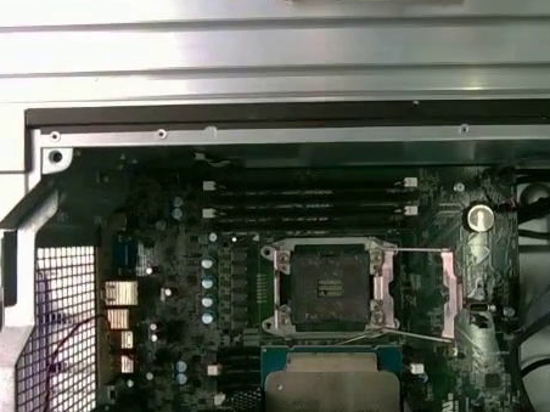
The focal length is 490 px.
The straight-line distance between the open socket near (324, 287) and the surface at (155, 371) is 0.143 metres.
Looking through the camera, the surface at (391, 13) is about 0.392 metres away.
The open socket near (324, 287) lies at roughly 0.360 metres from the camera.
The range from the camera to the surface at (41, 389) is 0.254 metres.
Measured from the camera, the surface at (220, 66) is 0.400 metres away.
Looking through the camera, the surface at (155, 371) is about 0.367 metres away.
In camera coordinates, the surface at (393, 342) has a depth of 0.353 metres.
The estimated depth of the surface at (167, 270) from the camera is 0.372 metres.
